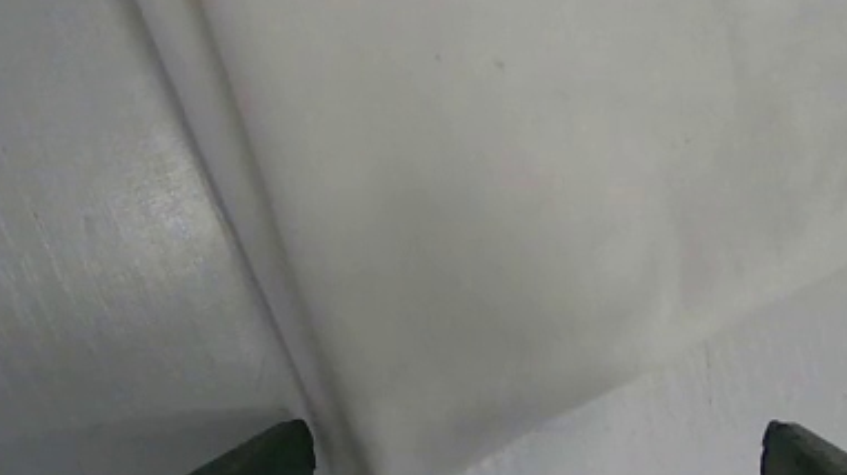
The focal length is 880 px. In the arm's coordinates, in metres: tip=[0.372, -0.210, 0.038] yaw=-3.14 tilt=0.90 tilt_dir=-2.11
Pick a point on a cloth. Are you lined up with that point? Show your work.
Cloth: at (579, 74)
Spot straight below the gripper: (476, 419)
Error right in the image ≈ 0.013 m
Error up in the image ≈ 0.062 m
Image right, in the arm's axes = (cos(yaw), sin(yaw)) = (cos(-3.14), sin(-3.14)) = (-1.000, -0.002)
Image up, in the arm's axes = (-sin(yaw), cos(yaw)) = (0.002, -1.000)
Move = error right × image right + error up × image up = 0.013 × (-1.000, -0.002) + 0.062 × (0.002, -1.000) = (-0.013, -0.062) m
Goal = tip + move = (0.372, -0.210) + (-0.013, -0.062) = (0.359, -0.272) m
Distance to move = √((-0.013)² + (-0.062)²) = 0.063 m
Lined up (within 0.02 m)? 0.063 ≥ 0.02, so no
